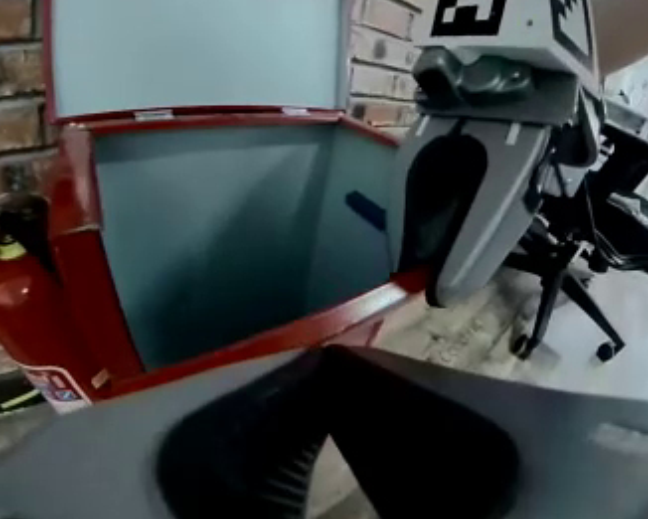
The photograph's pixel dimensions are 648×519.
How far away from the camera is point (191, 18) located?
0.234m

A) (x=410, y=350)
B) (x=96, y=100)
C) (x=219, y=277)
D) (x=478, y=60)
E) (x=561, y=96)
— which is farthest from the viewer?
(x=410, y=350)

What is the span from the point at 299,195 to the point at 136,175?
23.2 cm

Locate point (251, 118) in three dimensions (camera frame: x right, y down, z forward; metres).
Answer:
(-0.078, -0.150, 0.291)

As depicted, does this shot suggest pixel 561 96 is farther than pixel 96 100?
No

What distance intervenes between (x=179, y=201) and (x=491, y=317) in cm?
93.2

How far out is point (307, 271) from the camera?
0.573 m

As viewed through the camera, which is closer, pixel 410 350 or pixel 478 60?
pixel 478 60

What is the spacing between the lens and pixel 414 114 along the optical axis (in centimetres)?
59.9

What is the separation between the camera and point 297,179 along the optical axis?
41.7cm

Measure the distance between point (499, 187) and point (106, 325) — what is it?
8.55 inches

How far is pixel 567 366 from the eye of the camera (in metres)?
0.804

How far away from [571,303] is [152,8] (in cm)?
150.1

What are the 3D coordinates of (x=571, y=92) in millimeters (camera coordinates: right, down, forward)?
(120, -74, 106)

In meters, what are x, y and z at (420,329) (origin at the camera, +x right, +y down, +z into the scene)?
(0.261, 0.193, 0.805)

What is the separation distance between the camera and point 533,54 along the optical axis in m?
0.101

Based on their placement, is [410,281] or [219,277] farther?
[219,277]

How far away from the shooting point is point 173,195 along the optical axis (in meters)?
0.314

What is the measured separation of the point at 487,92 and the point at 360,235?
30.9cm

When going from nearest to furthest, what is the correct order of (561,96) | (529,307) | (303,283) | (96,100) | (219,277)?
(561,96) < (96,100) < (219,277) < (303,283) < (529,307)

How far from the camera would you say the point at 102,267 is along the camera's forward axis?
4.95 inches

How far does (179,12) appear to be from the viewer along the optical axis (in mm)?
225

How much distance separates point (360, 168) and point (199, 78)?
23.1cm
